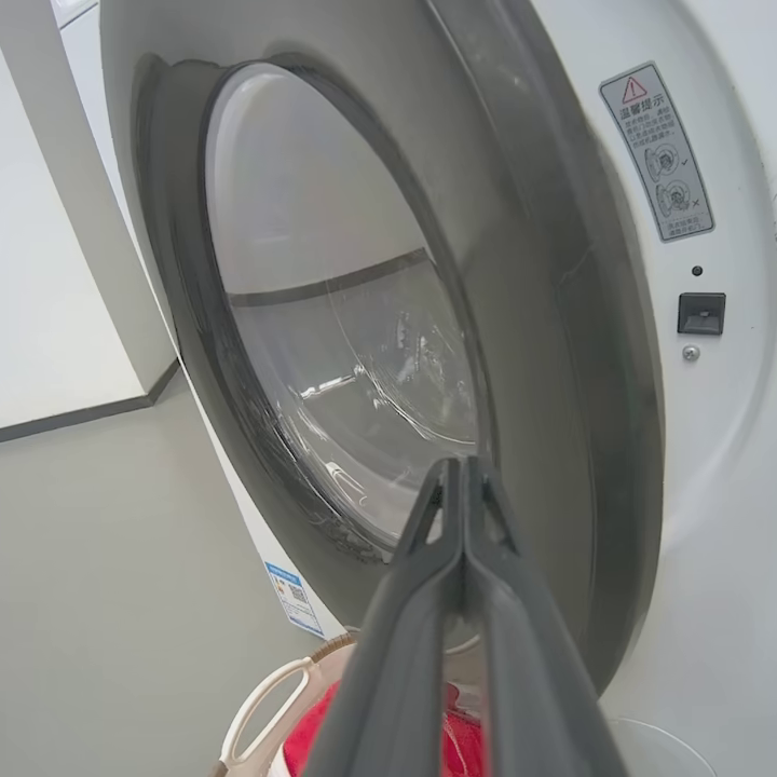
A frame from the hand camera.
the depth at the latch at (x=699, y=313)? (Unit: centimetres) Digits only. 25.9
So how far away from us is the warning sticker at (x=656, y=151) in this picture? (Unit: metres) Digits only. 0.240
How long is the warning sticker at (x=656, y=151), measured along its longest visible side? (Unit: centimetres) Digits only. 7.9
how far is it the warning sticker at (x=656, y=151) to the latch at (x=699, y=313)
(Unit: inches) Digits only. 3.1
